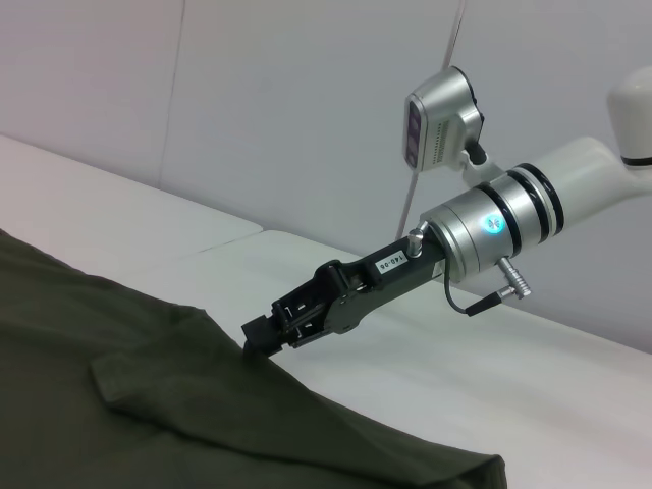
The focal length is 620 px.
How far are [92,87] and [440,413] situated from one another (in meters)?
0.772

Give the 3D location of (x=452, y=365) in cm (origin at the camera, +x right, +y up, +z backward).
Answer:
(12.4, -10.8, -57.7)

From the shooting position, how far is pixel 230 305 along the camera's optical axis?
1.960 feet

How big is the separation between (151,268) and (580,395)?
43.3cm

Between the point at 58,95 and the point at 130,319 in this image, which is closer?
the point at 130,319

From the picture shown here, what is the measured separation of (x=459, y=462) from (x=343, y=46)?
0.591 meters

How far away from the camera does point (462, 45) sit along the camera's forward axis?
75.9cm

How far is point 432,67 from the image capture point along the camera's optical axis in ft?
2.555

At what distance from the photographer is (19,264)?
567 millimetres

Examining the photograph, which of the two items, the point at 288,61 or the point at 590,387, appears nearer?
the point at 590,387

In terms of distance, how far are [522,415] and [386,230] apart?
377 millimetres

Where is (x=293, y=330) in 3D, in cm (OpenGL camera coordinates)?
(-1.8, -5.9, -45.0)

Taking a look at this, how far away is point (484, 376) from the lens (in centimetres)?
56.7

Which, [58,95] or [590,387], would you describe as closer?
[590,387]

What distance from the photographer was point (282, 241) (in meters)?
0.840

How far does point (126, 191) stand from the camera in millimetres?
915

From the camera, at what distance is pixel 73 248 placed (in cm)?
64.7

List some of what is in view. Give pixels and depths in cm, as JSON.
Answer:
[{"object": "dark cloth", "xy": [153, 408], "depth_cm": 39.1}]
